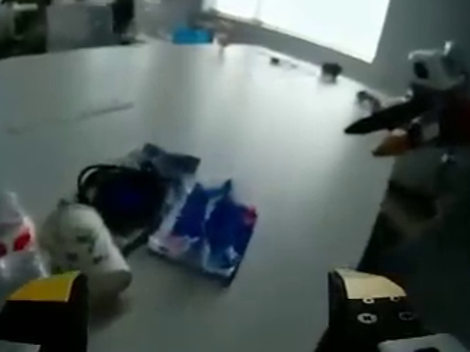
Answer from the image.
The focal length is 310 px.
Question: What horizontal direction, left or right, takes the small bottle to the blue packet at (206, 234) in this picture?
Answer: right

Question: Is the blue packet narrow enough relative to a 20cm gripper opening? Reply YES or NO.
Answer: YES

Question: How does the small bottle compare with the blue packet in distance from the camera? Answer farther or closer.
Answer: closer

